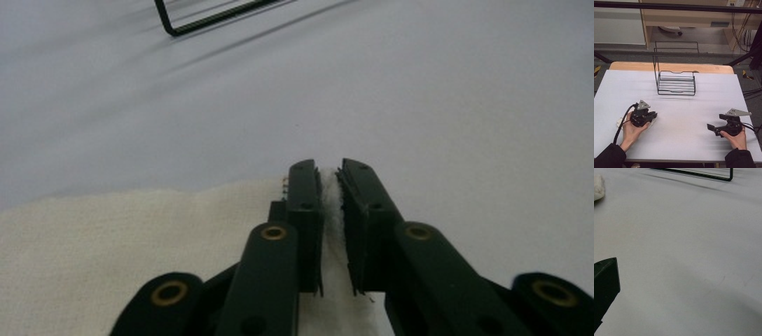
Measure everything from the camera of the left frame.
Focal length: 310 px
The distance between the lens and the white cloth near [141, 232] is 9.5 centimeters.
The surface at [355, 169] appears at a camera distance of 9.6 centimeters.
Measured from the camera, the surface at [170, 227] is 9.7 centimeters away.
The vector from the white cloth near [141, 232] to the surface at [293, 253] has a length of 5.7 centimeters.
The surface at [231, 75] has a depth from the camera of 17.1 centimeters.
